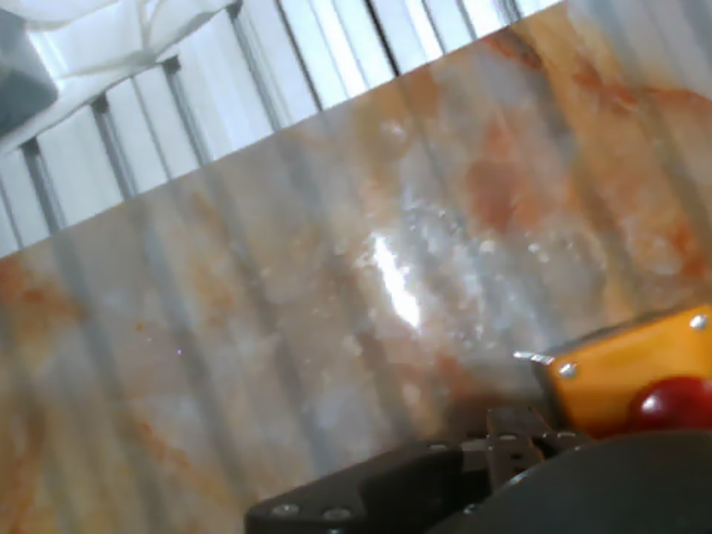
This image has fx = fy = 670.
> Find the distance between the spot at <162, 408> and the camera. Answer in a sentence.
I'd estimate 362 millimeters.
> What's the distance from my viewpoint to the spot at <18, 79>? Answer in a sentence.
It's 354 millimeters away.
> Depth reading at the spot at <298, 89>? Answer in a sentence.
It's about 371 millimeters away.
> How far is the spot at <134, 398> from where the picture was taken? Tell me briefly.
364 millimeters, roughly.
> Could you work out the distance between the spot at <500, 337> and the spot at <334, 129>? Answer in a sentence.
That's roughly 142 millimeters.
